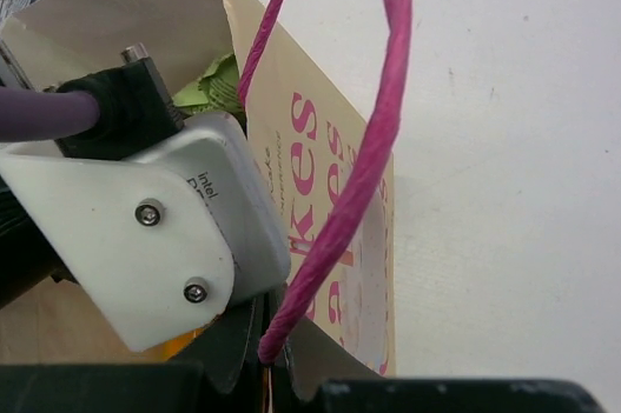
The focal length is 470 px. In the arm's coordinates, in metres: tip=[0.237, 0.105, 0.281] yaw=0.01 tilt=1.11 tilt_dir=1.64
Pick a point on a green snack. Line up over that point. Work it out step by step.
Green snack: pixel (212, 92)
Spot straight below the gripper: (266, 287)
Error right in the image ≈ -0.037 m
Error up in the image ≈ 0.109 m
Image right, in the arm's axes = (cos(yaw), sin(yaw)) = (cos(0.01), sin(0.01)) = (1.000, 0.010)
Image up, in the arm's axes = (-sin(yaw), cos(yaw)) = (-0.010, 1.000)
Move = error right · image right + error up · image up = -0.037 · (1.000, 0.010) + 0.109 · (-0.010, 1.000) = (-0.038, 0.109) m
Target = tip + move = (0.237, 0.105) + (-0.038, 0.109) = (0.199, 0.214) m
Length of the move = √((-0.038)² + 0.109²) = 0.115 m
Lined up before moving (within 0.02 m)? 0.115 ≥ 0.02, so no
